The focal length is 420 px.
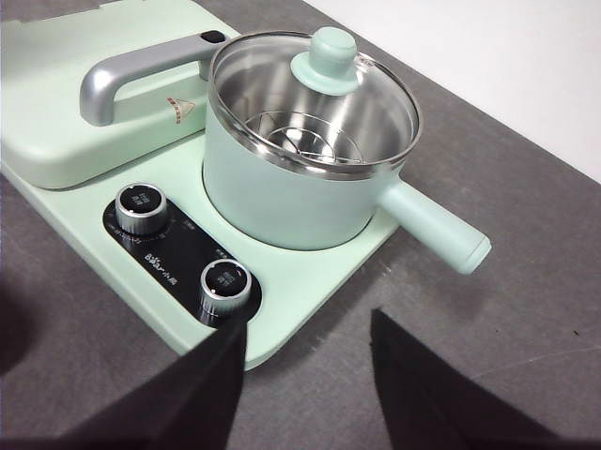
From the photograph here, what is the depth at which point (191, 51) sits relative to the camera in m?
0.334

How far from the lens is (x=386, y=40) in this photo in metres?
0.694

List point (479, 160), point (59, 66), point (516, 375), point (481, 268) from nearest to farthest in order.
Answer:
point (59, 66)
point (516, 375)
point (481, 268)
point (479, 160)

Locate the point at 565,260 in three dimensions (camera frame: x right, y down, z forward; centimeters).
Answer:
(29.0, 4.1, 48.0)

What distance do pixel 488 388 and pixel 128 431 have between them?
1.157 ft

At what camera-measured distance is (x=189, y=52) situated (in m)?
0.333

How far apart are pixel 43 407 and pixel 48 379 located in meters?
0.018

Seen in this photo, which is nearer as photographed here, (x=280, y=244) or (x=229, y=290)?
(x=229, y=290)

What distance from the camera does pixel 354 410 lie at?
0.315 m

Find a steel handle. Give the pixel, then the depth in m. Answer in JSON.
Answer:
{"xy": [141, 63], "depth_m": 0.306}

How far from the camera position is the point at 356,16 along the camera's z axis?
0.707 meters

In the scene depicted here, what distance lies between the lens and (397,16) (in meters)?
0.665

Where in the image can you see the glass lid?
(315, 102)

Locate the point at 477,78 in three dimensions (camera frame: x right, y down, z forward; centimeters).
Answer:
(25.3, -21.8, 63.7)

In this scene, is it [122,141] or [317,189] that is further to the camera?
[122,141]

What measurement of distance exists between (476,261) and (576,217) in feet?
1.115

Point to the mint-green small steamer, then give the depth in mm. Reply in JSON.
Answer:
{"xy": [301, 192], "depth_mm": 276}

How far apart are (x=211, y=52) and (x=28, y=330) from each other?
24.8 cm

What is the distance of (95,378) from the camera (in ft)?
0.936

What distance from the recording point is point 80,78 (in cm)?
33.4
